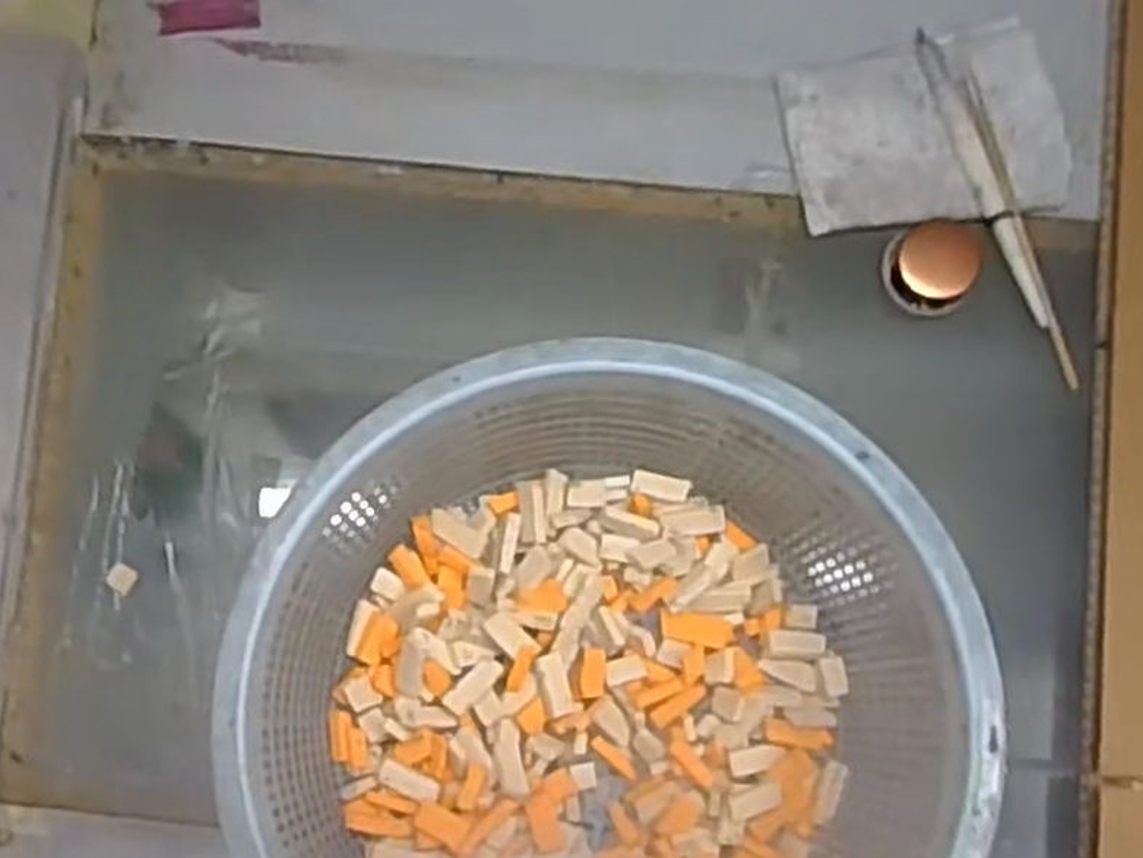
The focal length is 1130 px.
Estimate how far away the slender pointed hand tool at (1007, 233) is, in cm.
47.4
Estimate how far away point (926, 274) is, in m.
0.46
